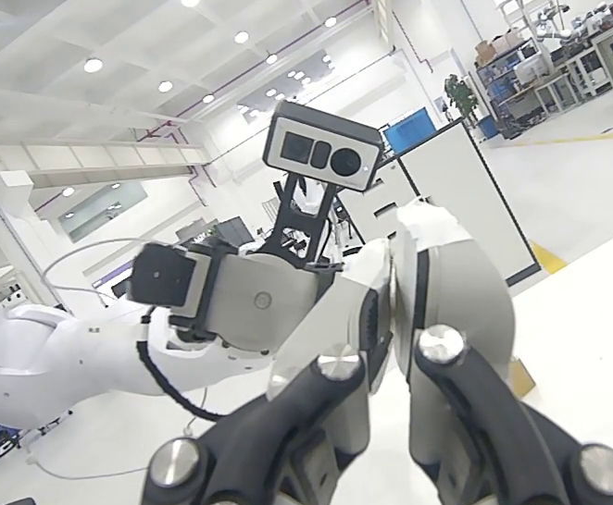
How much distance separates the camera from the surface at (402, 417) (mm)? about 473 millimeters
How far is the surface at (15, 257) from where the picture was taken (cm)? about 564.0 centimeters
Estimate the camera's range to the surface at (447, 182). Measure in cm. about 211.9 centimeters
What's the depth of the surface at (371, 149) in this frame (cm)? about 26.5 centimeters
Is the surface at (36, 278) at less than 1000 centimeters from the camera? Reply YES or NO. YES
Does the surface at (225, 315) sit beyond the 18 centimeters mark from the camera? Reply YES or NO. YES
